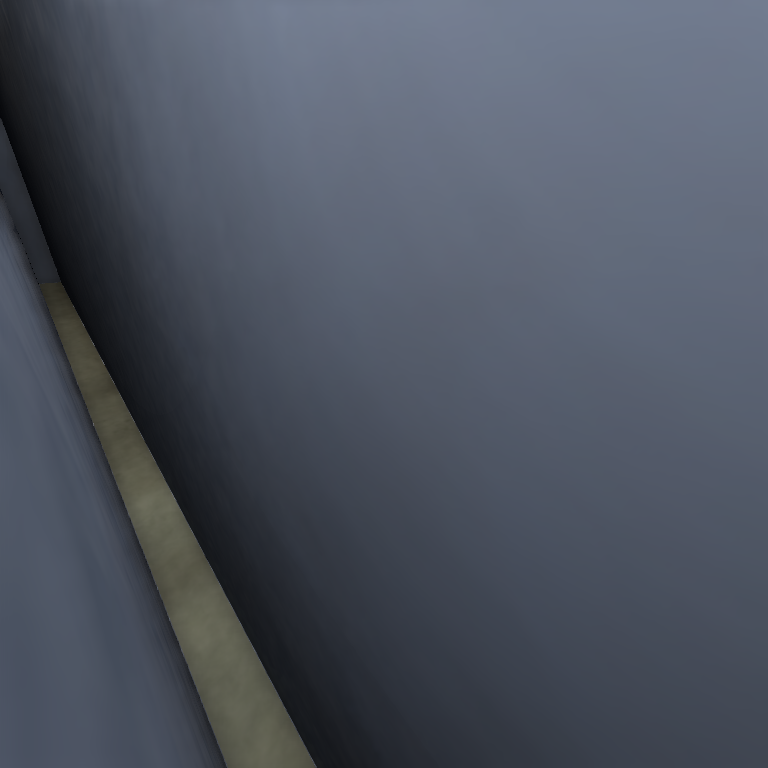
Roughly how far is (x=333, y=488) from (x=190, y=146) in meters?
0.350

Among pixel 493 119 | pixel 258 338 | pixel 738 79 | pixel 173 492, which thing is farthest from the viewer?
pixel 173 492

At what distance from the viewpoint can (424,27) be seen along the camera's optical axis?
0.140 m

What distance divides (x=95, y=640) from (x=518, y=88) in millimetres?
182

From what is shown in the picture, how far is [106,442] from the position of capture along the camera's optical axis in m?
1.572

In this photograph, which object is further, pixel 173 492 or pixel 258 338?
pixel 173 492

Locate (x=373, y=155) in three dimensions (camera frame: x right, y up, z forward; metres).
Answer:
(-0.005, 0.116, 0.176)

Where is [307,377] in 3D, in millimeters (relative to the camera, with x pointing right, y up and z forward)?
(-65, 5, 295)

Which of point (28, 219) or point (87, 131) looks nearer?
point (87, 131)

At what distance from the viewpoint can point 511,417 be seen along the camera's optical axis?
0.532ft

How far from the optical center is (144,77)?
364mm

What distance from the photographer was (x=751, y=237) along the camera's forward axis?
9.3cm

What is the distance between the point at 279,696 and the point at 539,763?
96.4 centimetres

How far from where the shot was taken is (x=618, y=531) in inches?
5.57

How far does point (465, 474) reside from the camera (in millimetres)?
194

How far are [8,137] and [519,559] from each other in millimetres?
4123

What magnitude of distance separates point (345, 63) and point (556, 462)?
216 mm

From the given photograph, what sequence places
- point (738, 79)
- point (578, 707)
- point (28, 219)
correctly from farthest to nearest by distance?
point (28, 219) > point (578, 707) > point (738, 79)

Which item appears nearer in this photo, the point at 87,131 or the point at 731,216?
the point at 731,216

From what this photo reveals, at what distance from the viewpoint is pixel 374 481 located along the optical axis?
0.265 m

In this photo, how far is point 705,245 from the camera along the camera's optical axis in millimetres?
100

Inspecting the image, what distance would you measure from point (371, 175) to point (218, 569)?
120.0 centimetres

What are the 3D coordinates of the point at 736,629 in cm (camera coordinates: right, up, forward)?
(12.3, -8.6, 12.1)
